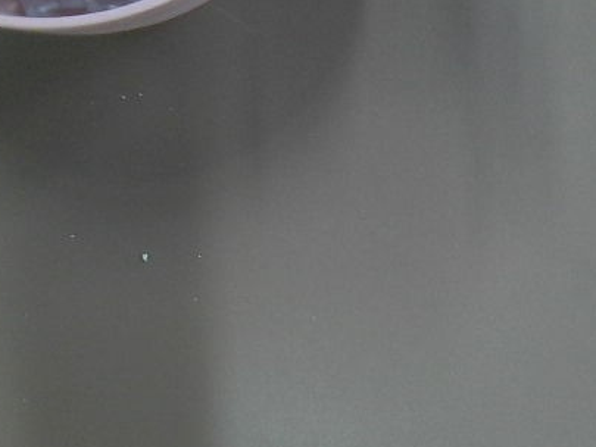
1. How much distance separates the camera from the spot at (102, 112)? Tell me briefly.
About 32.3 cm from the camera.
2. how far apart the spot at (125, 21) and the spot at (370, 141)
Tell me briefly.
Roughly 12.6 cm.
3. Compare the depth of the spot at (423, 131) and the spot at (125, 21). Which is farther? Tell me briefly.
The spot at (423, 131), I'd say.
4. Determine the distance from the spot at (5, 225) to the spot at (102, 112). Tell me briefly.
~7.0 cm
